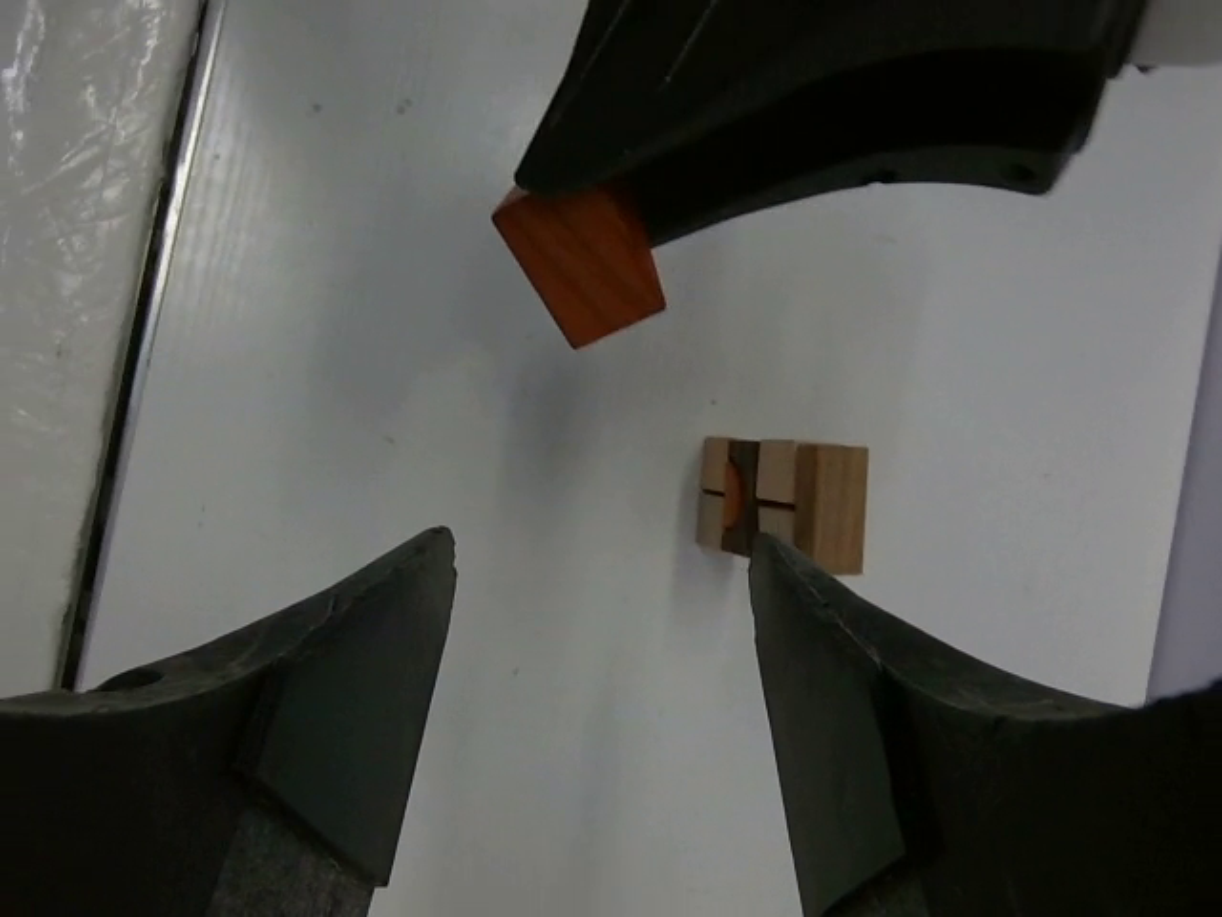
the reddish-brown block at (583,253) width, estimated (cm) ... 3.3
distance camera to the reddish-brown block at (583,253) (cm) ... 19.1
